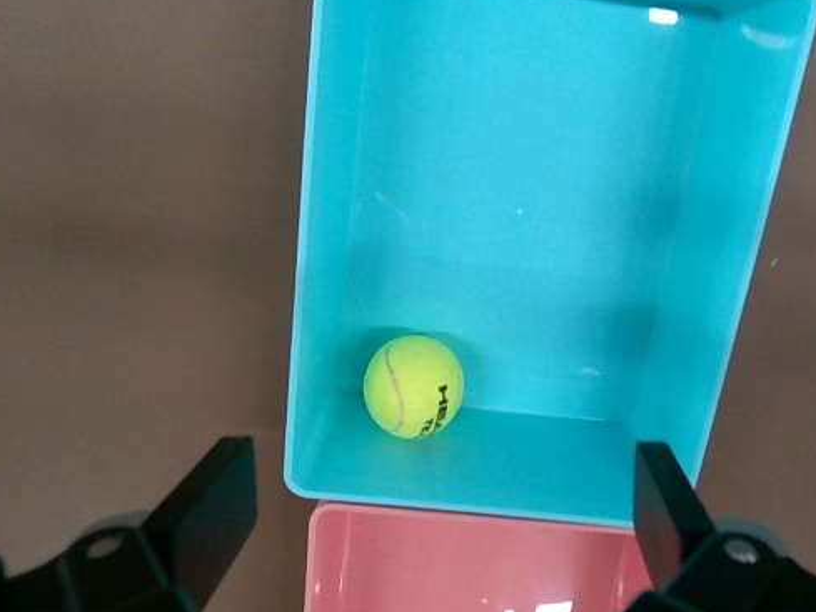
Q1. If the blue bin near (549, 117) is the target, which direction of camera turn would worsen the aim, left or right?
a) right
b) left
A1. b

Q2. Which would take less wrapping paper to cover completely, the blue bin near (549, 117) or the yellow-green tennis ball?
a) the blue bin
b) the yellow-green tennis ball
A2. b

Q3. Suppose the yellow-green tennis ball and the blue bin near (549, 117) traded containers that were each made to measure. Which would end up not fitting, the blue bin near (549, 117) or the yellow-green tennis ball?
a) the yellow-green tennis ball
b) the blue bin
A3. b

